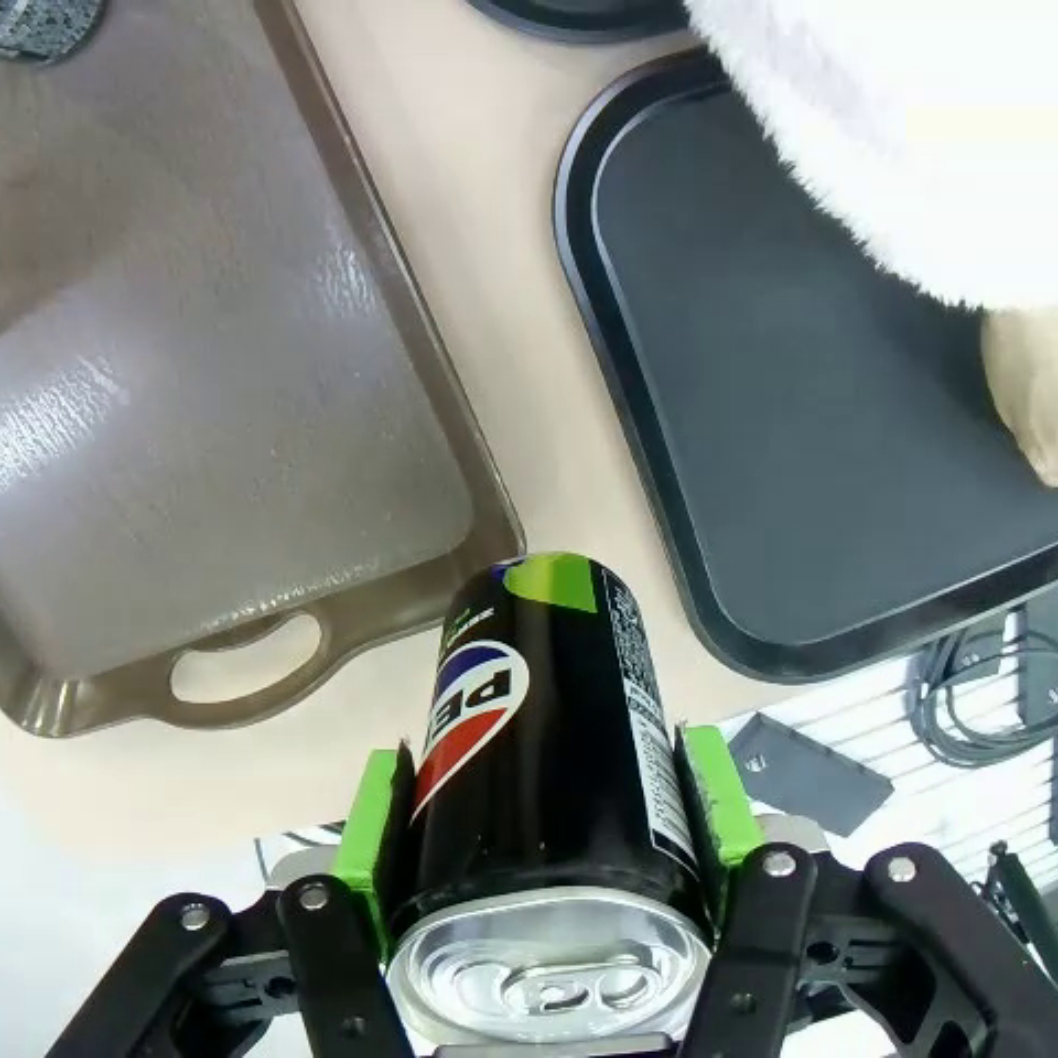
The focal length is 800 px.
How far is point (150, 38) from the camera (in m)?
0.243
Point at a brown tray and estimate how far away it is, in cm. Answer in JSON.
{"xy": [206, 435], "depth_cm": 31.1}
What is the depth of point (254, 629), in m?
0.350
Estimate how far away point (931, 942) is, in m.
0.081
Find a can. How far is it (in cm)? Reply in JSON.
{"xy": [549, 924], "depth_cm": 9.9}
